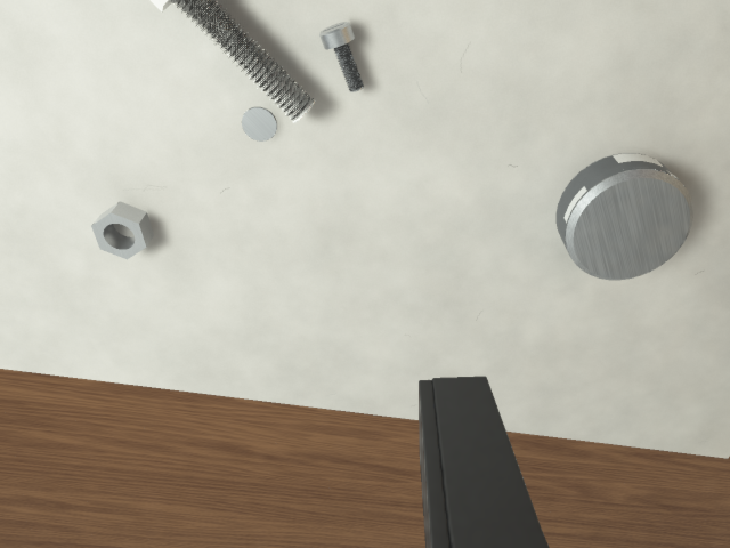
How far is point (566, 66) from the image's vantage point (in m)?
0.357

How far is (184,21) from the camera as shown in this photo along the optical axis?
351 mm

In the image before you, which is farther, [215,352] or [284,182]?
[215,352]

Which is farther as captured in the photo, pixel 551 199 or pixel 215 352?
pixel 215 352

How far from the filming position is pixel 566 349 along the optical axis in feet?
1.592

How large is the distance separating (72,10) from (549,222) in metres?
0.328

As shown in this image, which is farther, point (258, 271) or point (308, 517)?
point (308, 517)

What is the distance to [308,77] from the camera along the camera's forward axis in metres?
0.367

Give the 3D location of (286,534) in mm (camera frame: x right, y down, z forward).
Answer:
(-225, 755, 1726)

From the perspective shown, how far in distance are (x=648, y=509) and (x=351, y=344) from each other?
5.092 feet

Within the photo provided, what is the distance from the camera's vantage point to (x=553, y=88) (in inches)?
14.36

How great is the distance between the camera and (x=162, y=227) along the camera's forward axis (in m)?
0.429

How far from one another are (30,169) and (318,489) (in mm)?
1368

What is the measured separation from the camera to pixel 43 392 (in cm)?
141.7

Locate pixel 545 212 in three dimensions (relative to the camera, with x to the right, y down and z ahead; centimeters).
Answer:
(13.0, -4.4, 41.4)

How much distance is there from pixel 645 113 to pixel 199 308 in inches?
13.84

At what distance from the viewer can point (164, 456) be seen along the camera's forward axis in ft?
5.045
